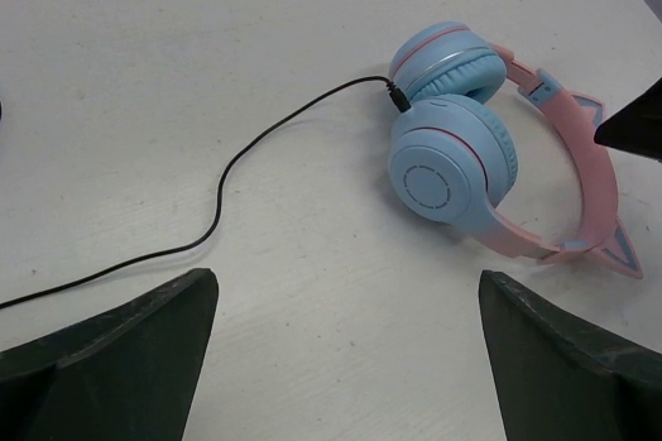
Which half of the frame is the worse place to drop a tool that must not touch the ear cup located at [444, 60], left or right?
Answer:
right
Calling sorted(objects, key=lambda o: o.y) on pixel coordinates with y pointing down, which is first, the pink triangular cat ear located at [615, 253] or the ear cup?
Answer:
the ear cup
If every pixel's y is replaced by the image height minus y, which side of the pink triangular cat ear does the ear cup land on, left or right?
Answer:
left
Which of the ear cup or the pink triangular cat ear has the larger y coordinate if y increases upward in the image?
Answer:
the ear cup
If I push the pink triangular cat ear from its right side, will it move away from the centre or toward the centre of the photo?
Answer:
toward the centre
